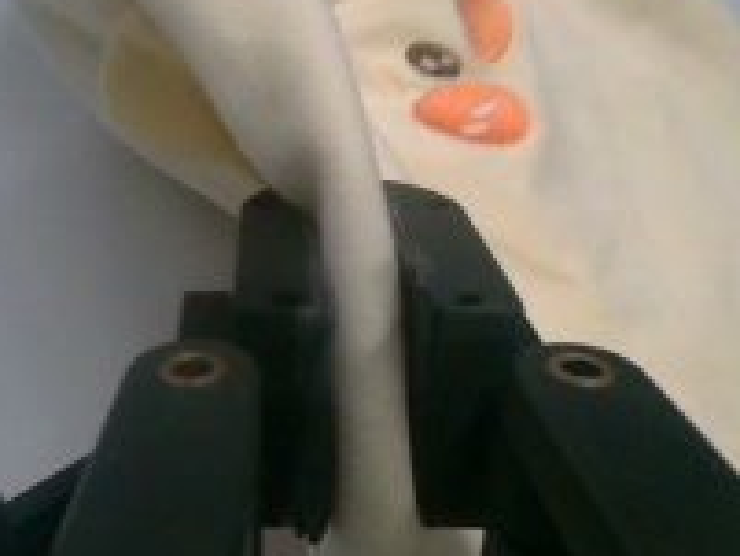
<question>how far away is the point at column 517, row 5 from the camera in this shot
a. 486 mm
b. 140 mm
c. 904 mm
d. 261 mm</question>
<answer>d</answer>
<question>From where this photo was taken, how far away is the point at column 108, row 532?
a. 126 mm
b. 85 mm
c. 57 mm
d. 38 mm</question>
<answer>c</answer>
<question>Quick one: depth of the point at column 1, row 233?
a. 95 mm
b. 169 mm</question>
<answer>b</answer>
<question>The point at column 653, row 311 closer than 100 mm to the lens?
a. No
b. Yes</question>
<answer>a</answer>
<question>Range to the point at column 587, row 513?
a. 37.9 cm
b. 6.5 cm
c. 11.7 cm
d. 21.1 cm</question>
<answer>b</answer>
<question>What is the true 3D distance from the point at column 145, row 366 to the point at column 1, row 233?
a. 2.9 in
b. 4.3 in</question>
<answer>b</answer>
